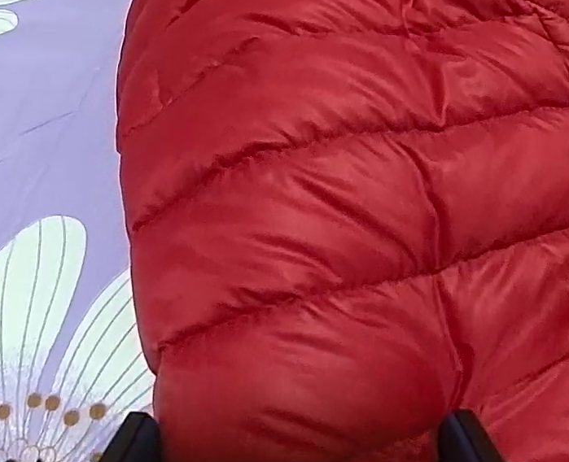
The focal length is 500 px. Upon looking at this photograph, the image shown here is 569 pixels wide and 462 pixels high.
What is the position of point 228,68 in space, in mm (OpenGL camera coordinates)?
(-13, 39, -113)

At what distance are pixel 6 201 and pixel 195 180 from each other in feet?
0.515

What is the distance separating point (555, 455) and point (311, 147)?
0.091 m

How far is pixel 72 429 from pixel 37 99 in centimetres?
20.7

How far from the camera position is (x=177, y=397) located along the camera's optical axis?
3.84 inches

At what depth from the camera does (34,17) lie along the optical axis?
0.344 m

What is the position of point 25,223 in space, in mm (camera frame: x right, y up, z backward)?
(-119, 7, -208)

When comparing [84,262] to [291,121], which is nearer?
[291,121]

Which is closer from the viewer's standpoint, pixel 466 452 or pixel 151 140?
pixel 466 452

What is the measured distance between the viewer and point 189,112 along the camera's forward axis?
116 millimetres

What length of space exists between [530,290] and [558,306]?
0.011 meters

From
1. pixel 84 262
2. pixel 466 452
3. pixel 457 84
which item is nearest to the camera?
pixel 466 452

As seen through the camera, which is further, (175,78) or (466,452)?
(175,78)

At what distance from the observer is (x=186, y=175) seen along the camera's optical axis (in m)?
0.112

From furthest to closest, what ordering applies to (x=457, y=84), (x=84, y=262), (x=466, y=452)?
(x=84, y=262)
(x=457, y=84)
(x=466, y=452)

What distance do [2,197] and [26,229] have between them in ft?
0.096

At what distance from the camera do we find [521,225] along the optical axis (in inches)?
4.22

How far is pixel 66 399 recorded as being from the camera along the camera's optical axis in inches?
6.19

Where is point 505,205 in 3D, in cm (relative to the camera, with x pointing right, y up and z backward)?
(5.0, 0.7, -10.5)

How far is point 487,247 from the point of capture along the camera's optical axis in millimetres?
106

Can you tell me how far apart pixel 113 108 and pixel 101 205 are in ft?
0.250

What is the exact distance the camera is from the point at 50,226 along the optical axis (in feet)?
0.682

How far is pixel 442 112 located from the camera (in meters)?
0.107
